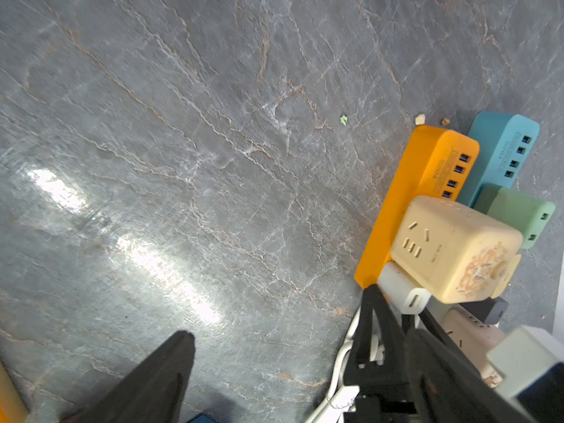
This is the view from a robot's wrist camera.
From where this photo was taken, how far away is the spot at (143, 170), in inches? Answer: roughly 6.3 in
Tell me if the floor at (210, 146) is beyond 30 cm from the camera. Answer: no
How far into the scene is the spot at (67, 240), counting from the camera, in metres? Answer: roughly 0.164 m
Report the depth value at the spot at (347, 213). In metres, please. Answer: roughly 0.219 m
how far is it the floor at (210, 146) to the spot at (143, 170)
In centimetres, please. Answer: roughly 4.5 cm
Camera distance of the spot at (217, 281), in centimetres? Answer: roughly 20.8 cm
